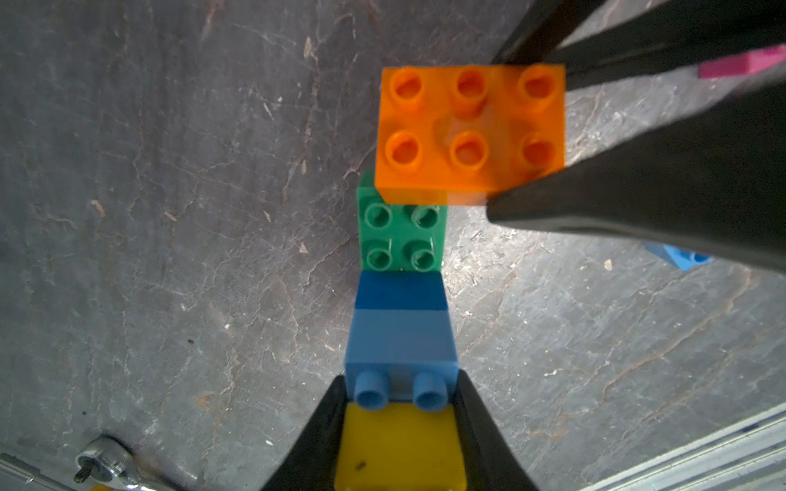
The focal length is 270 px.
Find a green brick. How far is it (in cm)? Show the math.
Location: (403, 238)
Edge pixels: (358, 221), (446, 221)
Apparent size = 446 - 358 = 88 px
Real size: about 3.1 cm
Depth = focal length * real size / apparent size = 270 * 3.1 / 88 = 9.5 cm
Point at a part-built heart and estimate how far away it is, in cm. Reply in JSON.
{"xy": [399, 336], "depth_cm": 8.1}
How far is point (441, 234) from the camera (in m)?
0.10
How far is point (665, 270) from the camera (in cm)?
14.6
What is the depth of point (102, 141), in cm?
13.5
